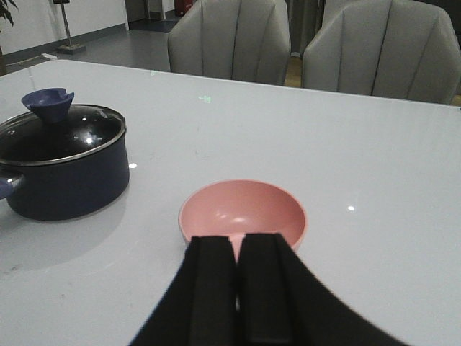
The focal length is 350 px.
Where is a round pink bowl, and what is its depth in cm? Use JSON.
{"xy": [229, 208], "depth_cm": 42.3}
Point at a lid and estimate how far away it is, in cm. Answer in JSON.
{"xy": [32, 140], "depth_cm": 43.1}
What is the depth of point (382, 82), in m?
1.204
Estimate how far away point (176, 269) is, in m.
0.385
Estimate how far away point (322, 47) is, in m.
1.172
